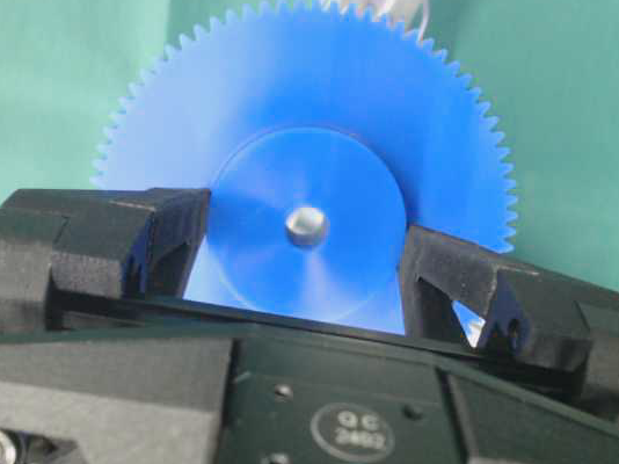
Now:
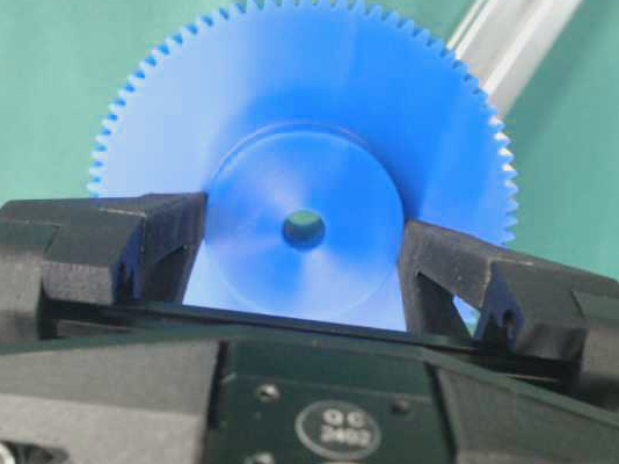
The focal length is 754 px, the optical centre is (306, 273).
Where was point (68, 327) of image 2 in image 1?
moved
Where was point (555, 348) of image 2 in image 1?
moved
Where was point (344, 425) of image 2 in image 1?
moved
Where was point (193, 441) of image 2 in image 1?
moved
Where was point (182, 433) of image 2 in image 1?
moved
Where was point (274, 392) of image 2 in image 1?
moved
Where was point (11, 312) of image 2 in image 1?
moved
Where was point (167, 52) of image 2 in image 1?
moved
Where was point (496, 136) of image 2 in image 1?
moved
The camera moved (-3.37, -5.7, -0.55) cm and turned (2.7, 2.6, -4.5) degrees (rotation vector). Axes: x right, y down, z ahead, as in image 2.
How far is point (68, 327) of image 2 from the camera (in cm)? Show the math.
Match in image 1: it moved, so can't triangulate
Estimated depth: about 12.3 cm
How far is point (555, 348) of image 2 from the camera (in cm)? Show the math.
Match in image 1: it moved, so can't triangulate
Estimated depth: about 12.3 cm
